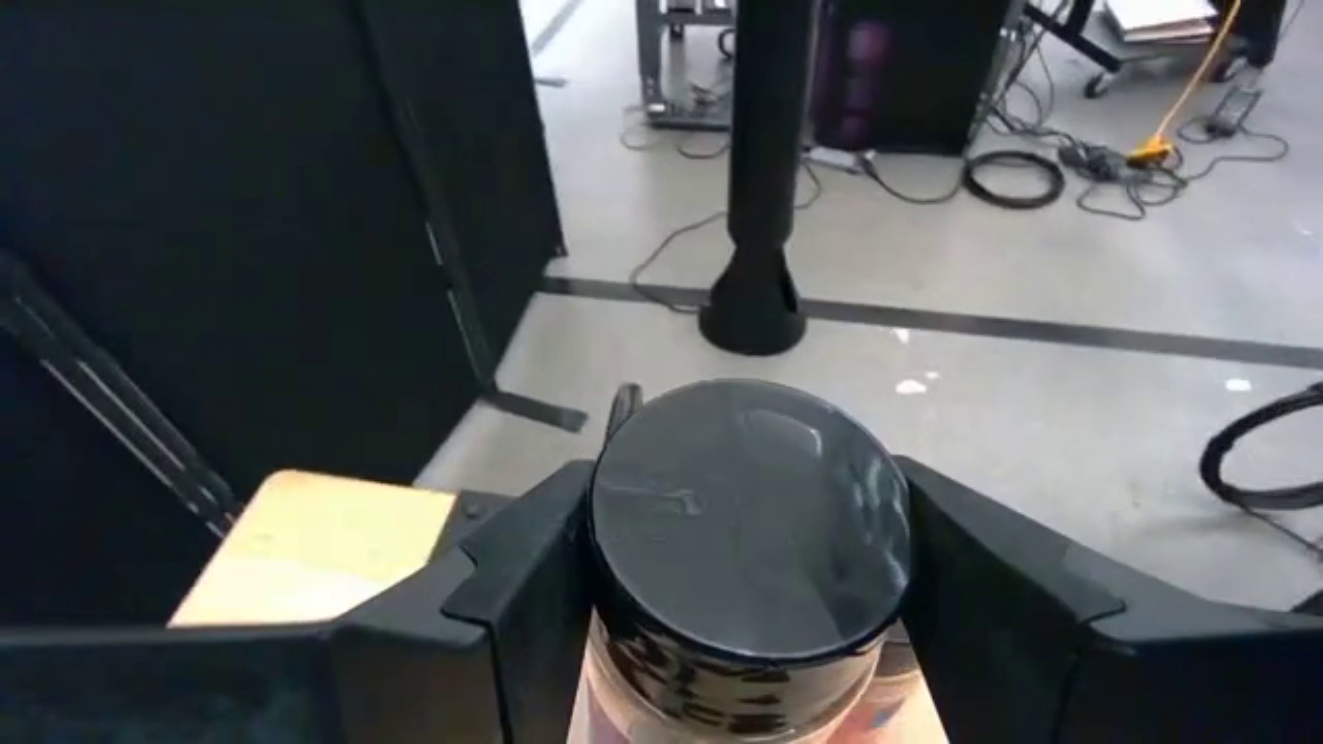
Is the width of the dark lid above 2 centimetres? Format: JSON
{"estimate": true}

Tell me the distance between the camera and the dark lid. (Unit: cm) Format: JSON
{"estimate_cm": 8.8}

